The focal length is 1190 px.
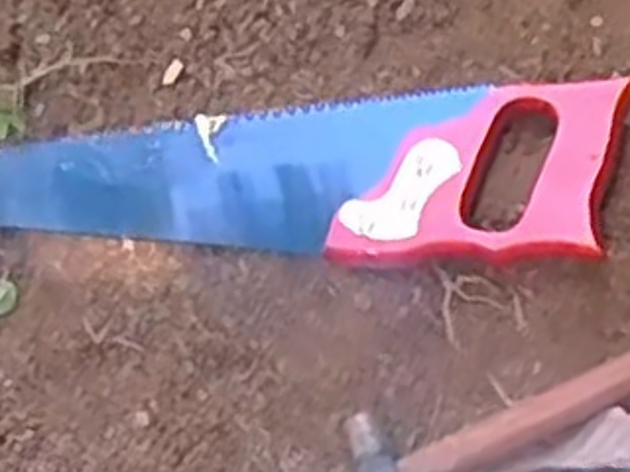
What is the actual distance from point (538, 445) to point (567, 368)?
0.130ft

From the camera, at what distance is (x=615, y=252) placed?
546 millimetres

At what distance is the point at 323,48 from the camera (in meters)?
0.640

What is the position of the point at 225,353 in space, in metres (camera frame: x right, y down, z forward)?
(-0.045, 0.059, 0.601)

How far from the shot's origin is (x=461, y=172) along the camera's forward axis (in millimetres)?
567

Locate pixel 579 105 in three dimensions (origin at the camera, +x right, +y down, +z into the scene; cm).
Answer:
(12.5, -6.2, 55.8)

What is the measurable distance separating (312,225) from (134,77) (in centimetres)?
15.7

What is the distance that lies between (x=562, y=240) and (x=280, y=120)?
0.572 ft

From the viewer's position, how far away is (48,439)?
2.078 ft

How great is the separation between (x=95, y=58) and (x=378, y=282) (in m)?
0.234

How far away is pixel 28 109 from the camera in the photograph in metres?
0.710

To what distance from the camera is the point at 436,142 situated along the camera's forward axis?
57.3 cm

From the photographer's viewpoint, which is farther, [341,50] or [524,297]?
[341,50]

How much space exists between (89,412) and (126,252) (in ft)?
0.285

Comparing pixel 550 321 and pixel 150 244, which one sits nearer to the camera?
pixel 550 321

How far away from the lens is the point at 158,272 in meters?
0.634

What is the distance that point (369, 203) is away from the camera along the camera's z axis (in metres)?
0.577

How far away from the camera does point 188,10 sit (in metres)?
0.679

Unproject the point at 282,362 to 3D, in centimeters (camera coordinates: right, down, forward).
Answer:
(-1.6, 6.2, 58.6)

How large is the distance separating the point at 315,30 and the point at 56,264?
0.632 feet

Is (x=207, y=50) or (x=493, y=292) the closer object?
(x=493, y=292)
